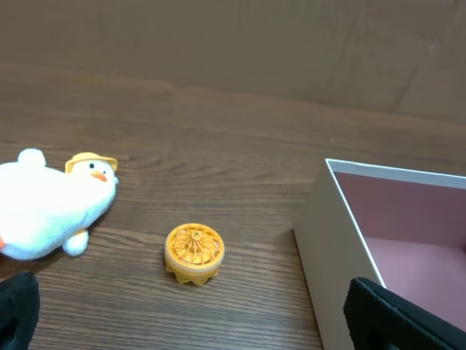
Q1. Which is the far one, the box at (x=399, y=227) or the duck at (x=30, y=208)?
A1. the box

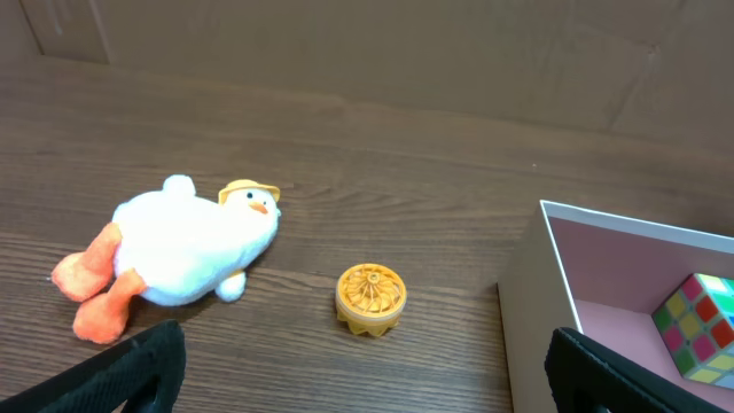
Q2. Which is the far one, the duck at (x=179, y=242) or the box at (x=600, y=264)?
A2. the box

